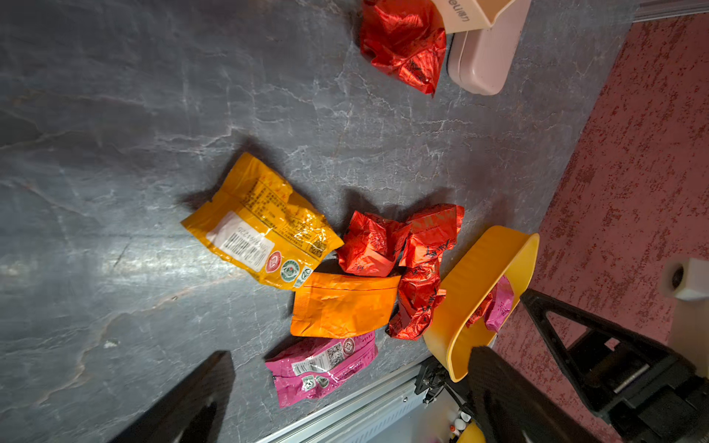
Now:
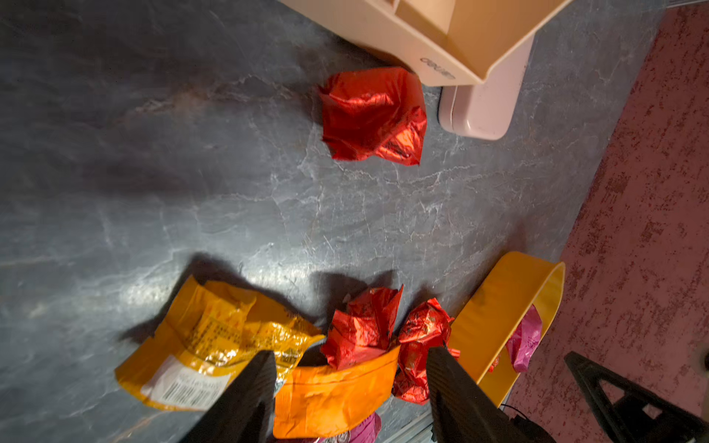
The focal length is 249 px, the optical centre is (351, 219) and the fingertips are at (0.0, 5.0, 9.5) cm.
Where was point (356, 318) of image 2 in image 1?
[371, 221]
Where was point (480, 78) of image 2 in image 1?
[489, 21]
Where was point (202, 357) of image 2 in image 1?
[257, 216]
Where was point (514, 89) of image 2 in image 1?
[508, 56]
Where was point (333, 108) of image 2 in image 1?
[372, 23]
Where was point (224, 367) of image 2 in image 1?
[272, 233]
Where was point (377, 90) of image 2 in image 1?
[411, 11]
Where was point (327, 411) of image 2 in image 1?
[339, 314]
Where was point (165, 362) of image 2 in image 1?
[227, 216]
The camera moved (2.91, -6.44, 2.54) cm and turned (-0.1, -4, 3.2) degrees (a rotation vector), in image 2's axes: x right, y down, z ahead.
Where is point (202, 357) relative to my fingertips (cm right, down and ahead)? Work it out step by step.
Same point in image 1: (257, 216)
Lens distortion: small
With the camera's turn undone = (257, 216) rotated by (0.1, 4, -3.2) degrees = (276, 220)
Parallax in y = 220 - 357 = -137 px
Pixels from centre = 220 - 219 = 1 px
Depth = (focal length * move down - pixels from centre * move ahead) / parallax = (249 * (-6.44) - 1 * 2.54) / (-137) = (-1603.56 - 2.54) / (-137) = -1606.1 / (-137) = 11.7 cm
Right of the camera ~ -7.0 cm
Down from the camera ~ 6.1 cm
Offset = (right, down, depth) - fingertips = (-7.0, 6.1, 11.7) - (0.0, 5.0, 9.5) = (-7.0, 1.1, 2.2) cm
Would closing now pinch that exact spot? no
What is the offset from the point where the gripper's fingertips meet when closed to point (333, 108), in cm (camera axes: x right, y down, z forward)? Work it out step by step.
Same point in image 1: (372, 23)
Lens distortion: small, but non-square pixels can throw off triangulation
Estimated depth ~ 13.3 cm
Right of the camera ~ -0.9 cm
Down from the camera ~ -5.6 cm
Offset = (right, down, depth) - fingertips = (-0.9, -5.6, 13.3) - (0.0, 5.0, 9.5) = (-0.9, -10.6, 3.8) cm
Would closing now pinch that exact spot? no
